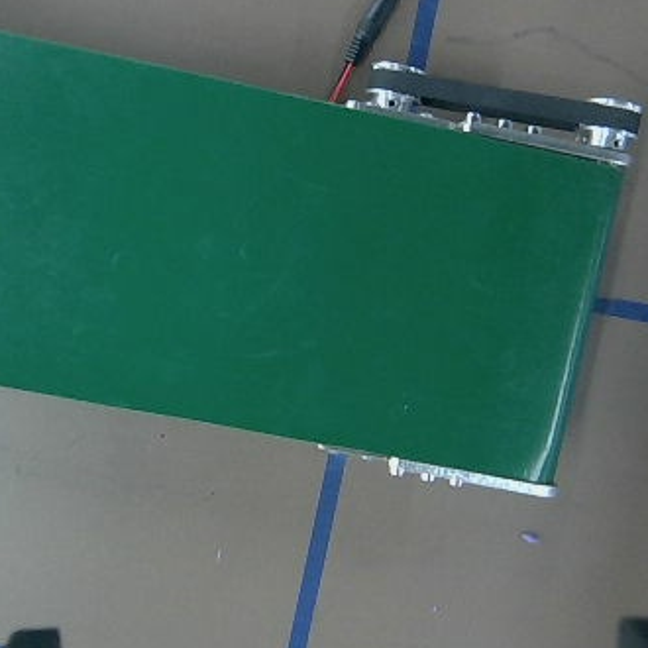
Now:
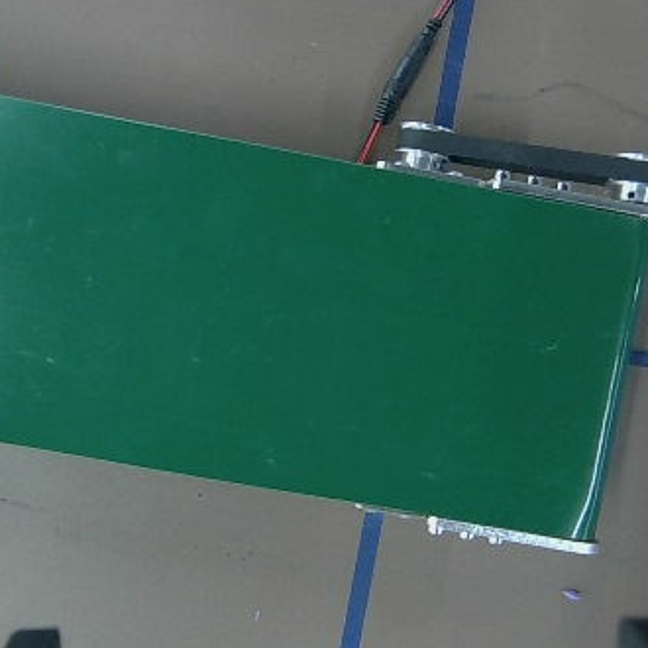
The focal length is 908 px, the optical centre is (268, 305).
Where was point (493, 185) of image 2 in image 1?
[464, 128]
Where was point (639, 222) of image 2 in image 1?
[608, 169]
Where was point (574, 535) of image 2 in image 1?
[534, 478]
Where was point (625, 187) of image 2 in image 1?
[595, 132]
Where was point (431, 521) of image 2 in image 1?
[392, 462]
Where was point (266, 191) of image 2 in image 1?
[234, 127]
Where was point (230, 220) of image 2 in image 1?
[198, 156]
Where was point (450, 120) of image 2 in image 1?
[422, 62]
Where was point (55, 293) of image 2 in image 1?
[18, 227]
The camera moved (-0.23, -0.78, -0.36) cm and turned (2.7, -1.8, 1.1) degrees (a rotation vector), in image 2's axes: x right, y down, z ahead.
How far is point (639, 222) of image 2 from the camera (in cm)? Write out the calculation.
In image 1: (608, 169)
Lens distortion: small
Without the rotation = (608, 169) rotated by (-2.7, 1.8, -1.1) degrees = (636, 204)
Disparity in y = 204 - 222 = -18 px
Pixels from centre = 204 - 305 = -101 px
Depth = (focal length · move down - pixels from centre · move ahead) / disparity = (908 · (-0.78) - (-101) · (-0.36)) / (-18) = (-708.24 - 36.36) / (-18) = -744.6 / (-18) = 41.4 cm
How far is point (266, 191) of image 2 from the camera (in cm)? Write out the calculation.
In image 1: (234, 127)
Lens distortion: small
Without the rotation = (234, 127) rotated by (-2.7, 1.8, -1.1) degrees = (260, 172)
Disparity in y = 172 - 191 = -19 px
Pixels from centre = 172 - 305 = -133 px
Depth = (focal length · move down - pixels from centre · move ahead) / disparity = (908 · (-0.78) - (-133) · (-0.36)) / (-19) = (-708.24 - 47.88) / (-19) = -756.12 / (-19) = 39.8 cm
